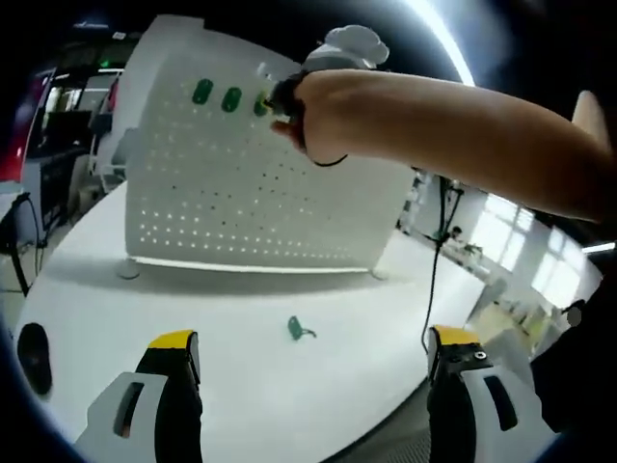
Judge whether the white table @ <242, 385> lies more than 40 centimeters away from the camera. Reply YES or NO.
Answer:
NO
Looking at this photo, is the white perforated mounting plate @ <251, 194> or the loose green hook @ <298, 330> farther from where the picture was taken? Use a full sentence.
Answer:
For the white perforated mounting plate @ <251, 194> versus the loose green hook @ <298, 330>, the deeper object is the white perforated mounting plate.
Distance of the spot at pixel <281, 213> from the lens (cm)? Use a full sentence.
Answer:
The range from the camera to the spot at pixel <281, 213> is 41.0 centimeters.
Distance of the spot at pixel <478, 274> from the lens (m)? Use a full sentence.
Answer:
The camera is separated from the spot at pixel <478, 274> by 2.373 meters.
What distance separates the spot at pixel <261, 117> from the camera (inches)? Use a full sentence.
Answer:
The spot at pixel <261, 117> has a depth from the camera of 11.9 inches.
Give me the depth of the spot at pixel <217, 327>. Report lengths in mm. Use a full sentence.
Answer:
The spot at pixel <217, 327> is at a depth of 255 millimeters.
